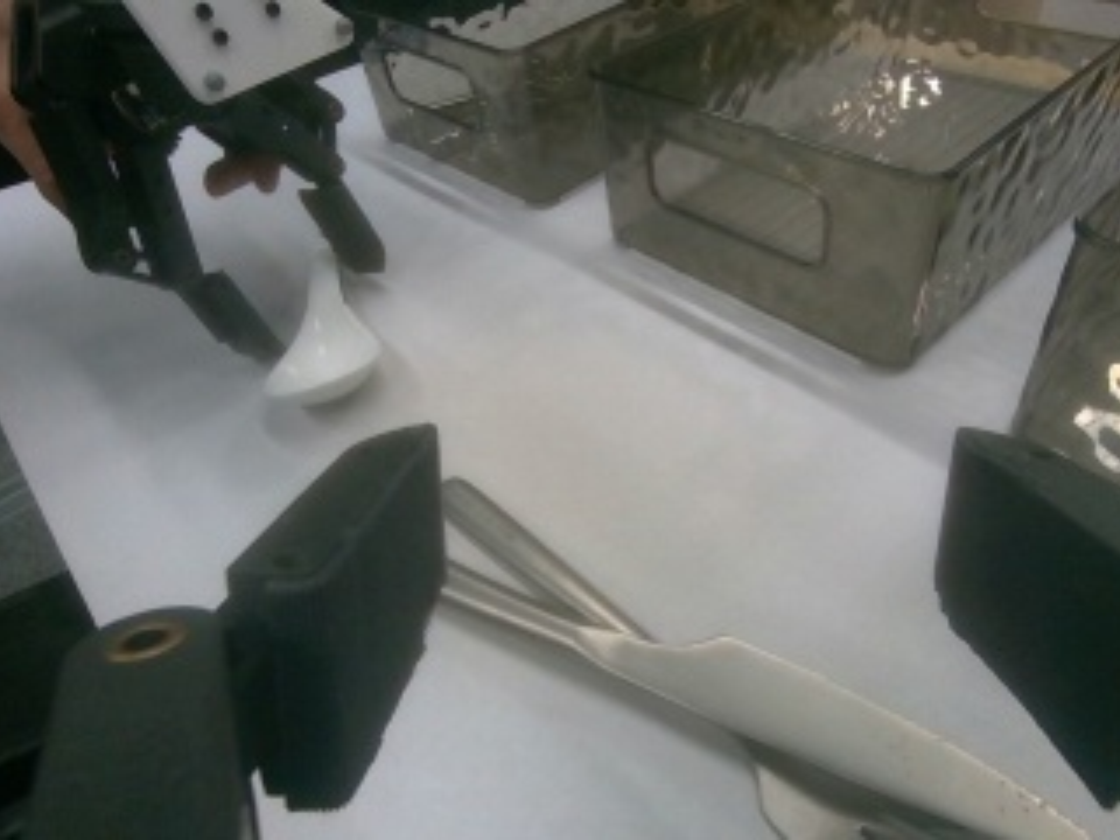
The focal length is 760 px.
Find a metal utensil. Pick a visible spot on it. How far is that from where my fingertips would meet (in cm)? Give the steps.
Where the fingertips would meet: at (682, 465), depth ≈ 11.2 cm
Metal utensil: at (729, 680), depth ≈ 18.5 cm
Forward = object depth - fingertip depth = 18.5 - 11.2 = 7.3 cm
Right of the fingertips ≈ 1.7 cm
Down from the fingertips ≈ 5.7 cm
Total distance = √(forward² + right² + down²) = √(7.3² + 1.7² + 5.7²) = 9.4 cm
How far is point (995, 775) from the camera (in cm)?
15.9
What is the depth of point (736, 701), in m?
0.182
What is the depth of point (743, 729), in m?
0.179
